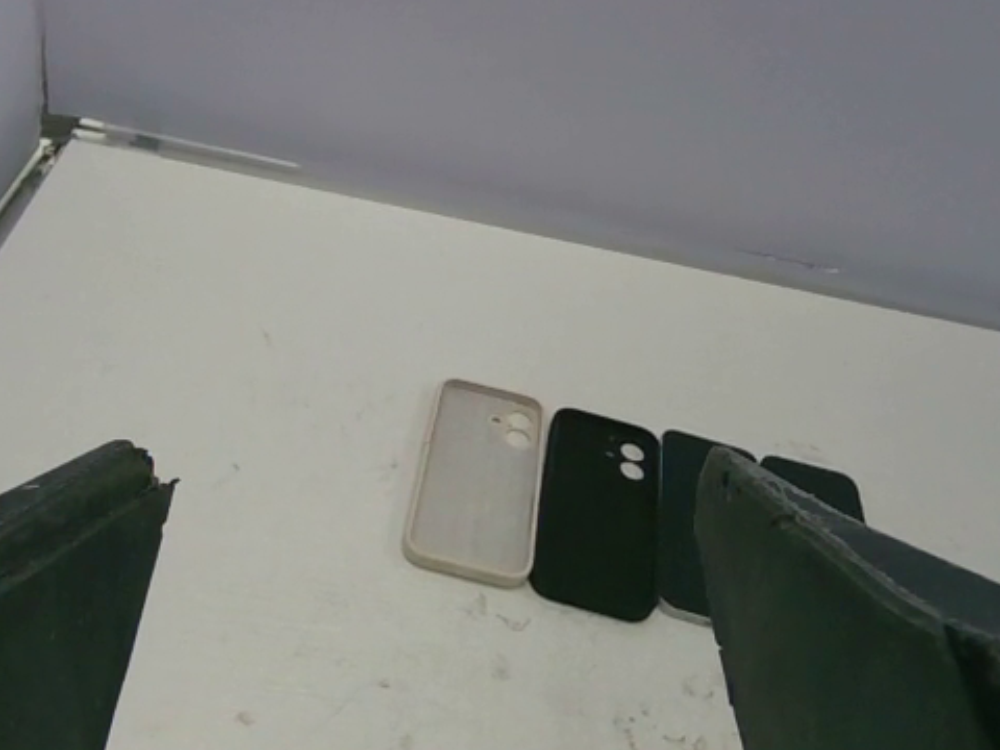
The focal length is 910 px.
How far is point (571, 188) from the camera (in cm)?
80.5
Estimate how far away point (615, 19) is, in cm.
69.8
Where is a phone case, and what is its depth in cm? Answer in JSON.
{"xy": [471, 515], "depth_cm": 54.9}
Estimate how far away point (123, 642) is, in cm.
13.5
